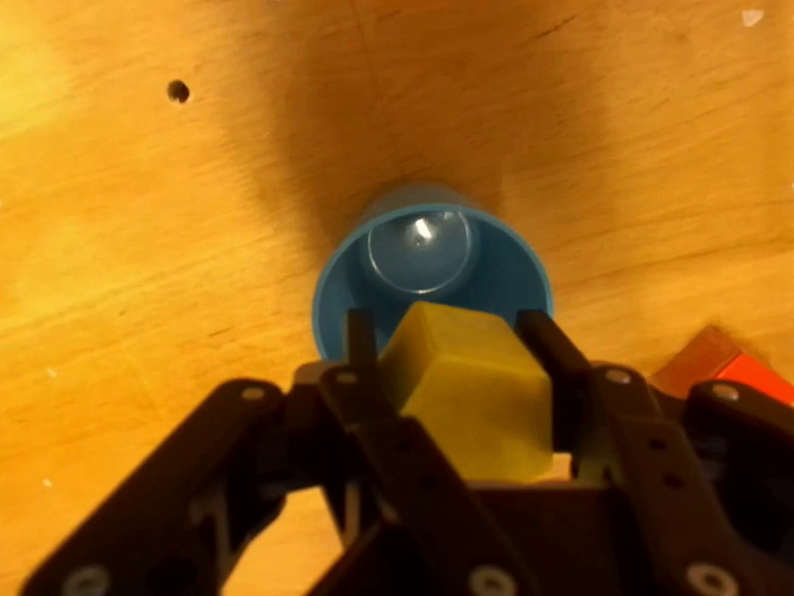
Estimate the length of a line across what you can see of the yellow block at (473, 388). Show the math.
Actual size ≈ 5.1 cm
Endpoints: (405, 316), (548, 467)
Size in pixels = √((548 − 405)² + (467 − 316)²) = 208 px
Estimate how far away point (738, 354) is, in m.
0.26
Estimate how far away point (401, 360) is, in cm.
15.2
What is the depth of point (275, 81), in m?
0.26
